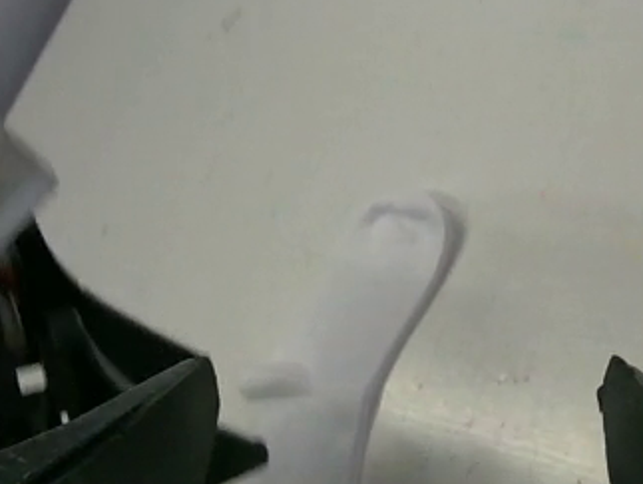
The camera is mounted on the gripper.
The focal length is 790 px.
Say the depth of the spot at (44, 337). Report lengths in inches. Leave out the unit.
12.3
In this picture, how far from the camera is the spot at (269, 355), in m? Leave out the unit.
0.544
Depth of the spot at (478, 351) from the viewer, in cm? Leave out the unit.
46.1
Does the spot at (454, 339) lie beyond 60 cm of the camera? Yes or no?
no
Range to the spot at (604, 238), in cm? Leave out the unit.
45.0
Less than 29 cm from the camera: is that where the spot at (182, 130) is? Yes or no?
no
